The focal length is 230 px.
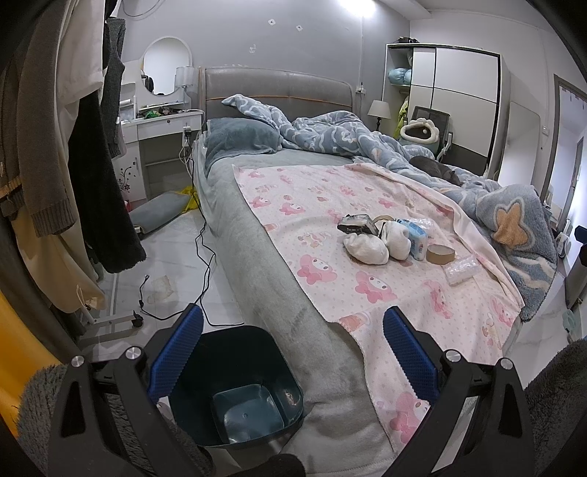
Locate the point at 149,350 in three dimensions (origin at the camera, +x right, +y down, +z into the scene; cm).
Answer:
(-5.4, 4.1, 6.7)

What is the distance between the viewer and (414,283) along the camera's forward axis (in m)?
0.306

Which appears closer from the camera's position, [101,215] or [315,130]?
[101,215]

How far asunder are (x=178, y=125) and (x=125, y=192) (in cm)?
62.1

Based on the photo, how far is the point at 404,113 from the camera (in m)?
2.204

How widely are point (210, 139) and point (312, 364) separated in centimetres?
114.2

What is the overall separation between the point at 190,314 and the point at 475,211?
0.605 meters

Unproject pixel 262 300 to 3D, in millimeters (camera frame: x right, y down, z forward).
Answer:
(-53, 107, 408)

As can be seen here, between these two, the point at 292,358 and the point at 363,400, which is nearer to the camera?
the point at 363,400

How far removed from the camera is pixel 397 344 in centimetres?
9.0

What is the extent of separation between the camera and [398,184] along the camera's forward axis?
60.1 centimetres

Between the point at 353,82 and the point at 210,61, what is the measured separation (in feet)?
5.012

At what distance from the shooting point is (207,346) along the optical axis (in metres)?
0.410

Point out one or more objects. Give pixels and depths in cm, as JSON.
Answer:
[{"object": "dark blue bin", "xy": [235, 389], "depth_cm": 51.3}]

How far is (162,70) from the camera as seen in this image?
117.6 cm

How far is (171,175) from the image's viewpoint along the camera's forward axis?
5.462 ft

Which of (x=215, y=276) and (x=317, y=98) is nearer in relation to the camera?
(x=215, y=276)

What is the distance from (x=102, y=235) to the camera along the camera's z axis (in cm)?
44.7
